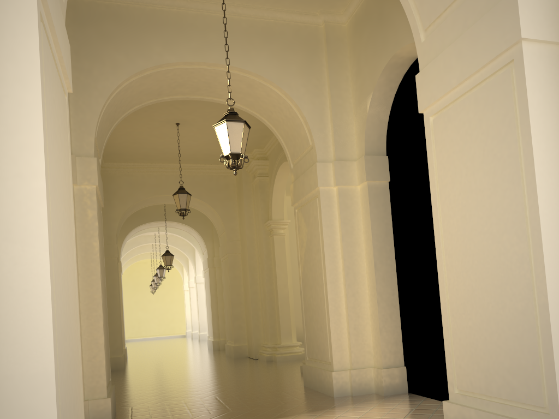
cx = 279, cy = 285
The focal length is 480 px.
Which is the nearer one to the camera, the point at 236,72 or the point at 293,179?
the point at 236,72

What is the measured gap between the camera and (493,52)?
13.7 feet

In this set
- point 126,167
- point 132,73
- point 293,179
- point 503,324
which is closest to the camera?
point 503,324

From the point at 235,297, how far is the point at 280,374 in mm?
5482

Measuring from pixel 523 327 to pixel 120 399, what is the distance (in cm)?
771

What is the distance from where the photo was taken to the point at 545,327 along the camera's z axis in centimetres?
384

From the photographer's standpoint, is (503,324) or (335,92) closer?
(503,324)

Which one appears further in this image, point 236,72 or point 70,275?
point 236,72

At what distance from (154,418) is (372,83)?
6319 mm

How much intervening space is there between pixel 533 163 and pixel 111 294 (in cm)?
1354

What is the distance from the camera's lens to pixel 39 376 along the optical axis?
8.91 feet

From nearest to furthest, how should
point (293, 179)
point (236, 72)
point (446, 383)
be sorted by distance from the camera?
point (446, 383), point (236, 72), point (293, 179)

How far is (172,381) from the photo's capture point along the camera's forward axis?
1155 cm

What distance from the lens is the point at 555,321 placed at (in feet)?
12.5

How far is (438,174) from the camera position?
199 inches

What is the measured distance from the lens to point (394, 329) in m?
7.98

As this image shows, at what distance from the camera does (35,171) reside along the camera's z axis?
2786 mm

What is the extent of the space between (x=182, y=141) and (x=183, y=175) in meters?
2.32

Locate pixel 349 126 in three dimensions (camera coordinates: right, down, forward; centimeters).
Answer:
(121, -277, 834)

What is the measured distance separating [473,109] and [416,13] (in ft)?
4.90

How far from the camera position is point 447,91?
4.78m

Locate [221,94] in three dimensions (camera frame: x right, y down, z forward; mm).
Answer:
(-1073, -3560, 8903)

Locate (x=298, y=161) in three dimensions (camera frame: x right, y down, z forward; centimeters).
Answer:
(36, -238, 917)
